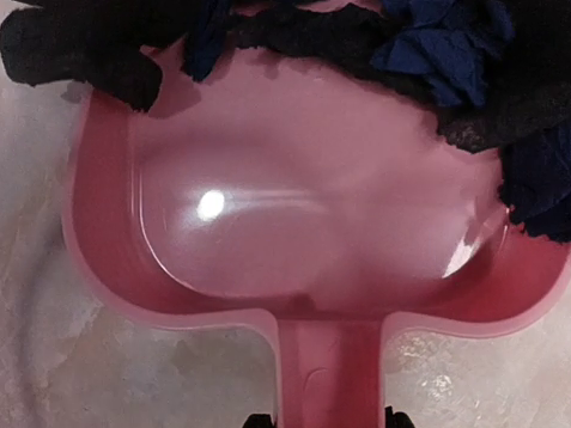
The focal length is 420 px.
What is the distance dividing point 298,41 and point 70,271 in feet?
0.353

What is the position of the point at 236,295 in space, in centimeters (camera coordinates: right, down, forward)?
(-1.5, 2.5, 12.9)

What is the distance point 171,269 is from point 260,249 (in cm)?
2.9

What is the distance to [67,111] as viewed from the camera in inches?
5.33

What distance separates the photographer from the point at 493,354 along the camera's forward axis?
0.125 metres

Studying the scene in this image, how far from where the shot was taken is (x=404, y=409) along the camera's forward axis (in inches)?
5.00

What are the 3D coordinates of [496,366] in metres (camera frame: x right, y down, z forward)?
(0.071, 0.052, 0.125)

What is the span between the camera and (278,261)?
0.128 metres

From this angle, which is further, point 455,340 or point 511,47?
point 455,340

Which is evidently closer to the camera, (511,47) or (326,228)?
(511,47)

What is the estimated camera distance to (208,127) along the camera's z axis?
12.8 cm

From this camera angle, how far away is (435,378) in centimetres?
12.6

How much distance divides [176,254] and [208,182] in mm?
25

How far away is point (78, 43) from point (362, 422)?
0.113 metres

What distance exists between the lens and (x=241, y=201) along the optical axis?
0.129m

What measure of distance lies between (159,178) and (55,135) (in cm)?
4.7

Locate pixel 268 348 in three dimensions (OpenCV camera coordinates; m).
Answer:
(-0.006, 0.043, 0.130)

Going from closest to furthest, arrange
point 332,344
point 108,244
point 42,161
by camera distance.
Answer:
point 332,344 → point 108,244 → point 42,161

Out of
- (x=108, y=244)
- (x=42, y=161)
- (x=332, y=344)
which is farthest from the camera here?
(x=42, y=161)

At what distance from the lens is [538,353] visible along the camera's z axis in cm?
12.4

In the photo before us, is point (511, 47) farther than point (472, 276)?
No

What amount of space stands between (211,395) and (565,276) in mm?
117

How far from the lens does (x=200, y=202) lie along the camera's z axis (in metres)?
0.130
